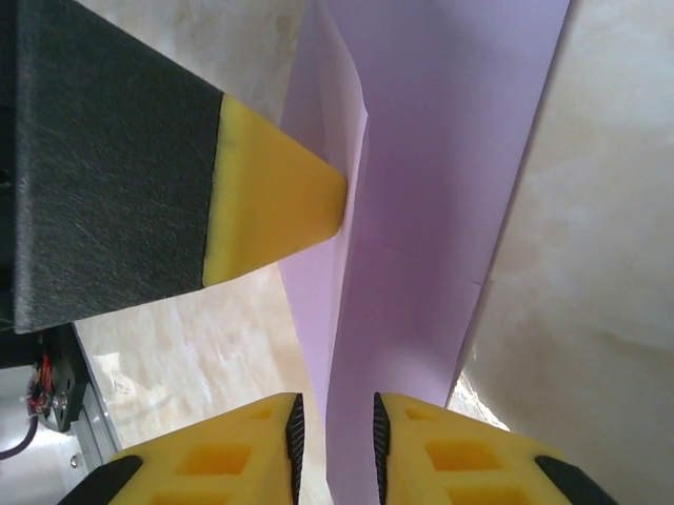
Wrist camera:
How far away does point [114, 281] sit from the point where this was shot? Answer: roughly 7.1cm
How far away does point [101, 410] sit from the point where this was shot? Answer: roughly 30.5cm
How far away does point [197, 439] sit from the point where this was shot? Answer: roughly 7.0cm
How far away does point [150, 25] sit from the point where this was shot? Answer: roughly 25.2cm
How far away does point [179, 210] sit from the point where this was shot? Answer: roughly 7.2cm
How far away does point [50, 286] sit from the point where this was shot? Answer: roughly 6.7cm
